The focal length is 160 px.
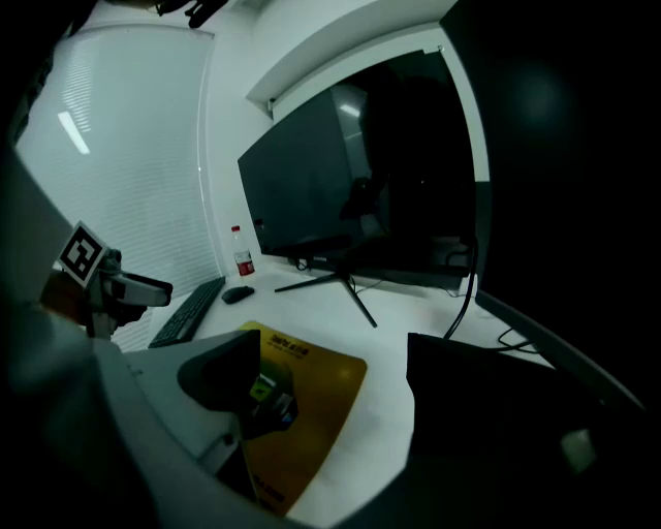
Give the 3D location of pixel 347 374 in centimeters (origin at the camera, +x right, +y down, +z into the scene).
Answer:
(2.3, 15.7, 18.6)

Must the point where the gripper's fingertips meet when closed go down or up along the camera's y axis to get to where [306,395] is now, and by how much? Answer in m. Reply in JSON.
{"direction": "down", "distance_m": 0.119}

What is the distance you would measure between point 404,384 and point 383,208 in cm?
25.9

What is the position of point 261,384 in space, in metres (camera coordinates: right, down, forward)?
(-0.098, 0.177, 0.177)

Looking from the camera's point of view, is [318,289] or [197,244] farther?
[197,244]

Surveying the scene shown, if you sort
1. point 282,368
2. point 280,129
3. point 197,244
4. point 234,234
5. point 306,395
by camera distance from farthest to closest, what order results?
point 197,244, point 234,234, point 280,129, point 282,368, point 306,395

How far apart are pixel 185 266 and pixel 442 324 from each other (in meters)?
0.913

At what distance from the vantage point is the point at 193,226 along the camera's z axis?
563 mm

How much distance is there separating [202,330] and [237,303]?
131mm

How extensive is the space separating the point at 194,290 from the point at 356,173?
2.313ft

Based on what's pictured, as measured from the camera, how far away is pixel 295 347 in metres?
0.245

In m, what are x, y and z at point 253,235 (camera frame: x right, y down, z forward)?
(-0.410, -0.134, 0.773)

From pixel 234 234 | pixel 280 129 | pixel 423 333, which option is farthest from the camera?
pixel 234 234

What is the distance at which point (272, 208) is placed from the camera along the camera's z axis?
422 mm

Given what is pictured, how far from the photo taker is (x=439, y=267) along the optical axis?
0.223 metres

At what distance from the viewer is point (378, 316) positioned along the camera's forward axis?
0.975 ft

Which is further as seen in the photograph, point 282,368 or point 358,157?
point 358,157

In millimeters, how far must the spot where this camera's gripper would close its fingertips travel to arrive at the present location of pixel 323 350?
158

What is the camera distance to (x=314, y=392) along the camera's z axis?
0.544ft

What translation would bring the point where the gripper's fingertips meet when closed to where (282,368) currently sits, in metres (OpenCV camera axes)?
(-0.067, 0.112, 0.099)

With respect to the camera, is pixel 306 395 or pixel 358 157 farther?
pixel 358 157

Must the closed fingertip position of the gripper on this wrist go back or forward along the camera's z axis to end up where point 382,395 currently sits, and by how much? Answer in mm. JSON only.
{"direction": "forward", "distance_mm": 43}

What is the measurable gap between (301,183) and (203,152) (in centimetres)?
64.8

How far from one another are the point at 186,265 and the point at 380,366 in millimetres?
814

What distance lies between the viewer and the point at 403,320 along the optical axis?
0.271 m

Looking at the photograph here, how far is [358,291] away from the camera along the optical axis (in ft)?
1.314

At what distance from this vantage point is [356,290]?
1.343 feet
